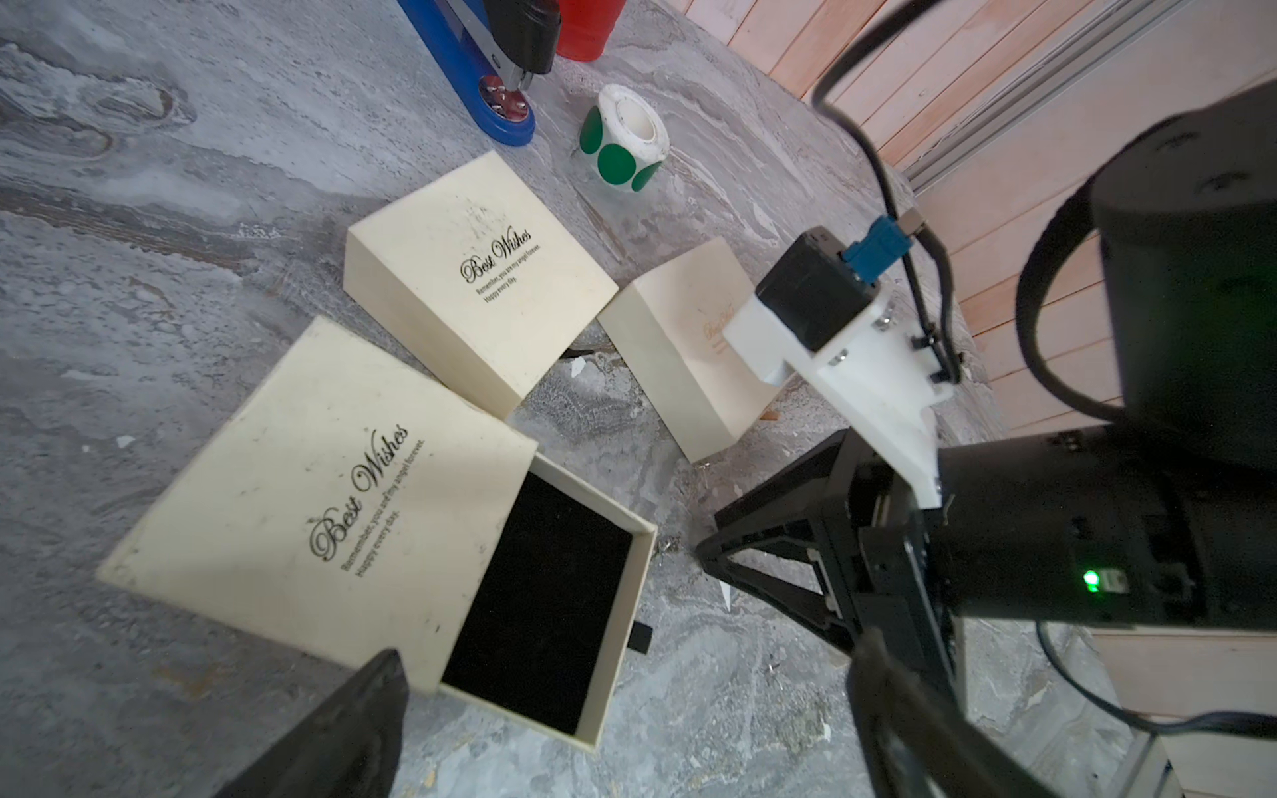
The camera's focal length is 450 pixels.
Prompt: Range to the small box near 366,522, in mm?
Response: 125

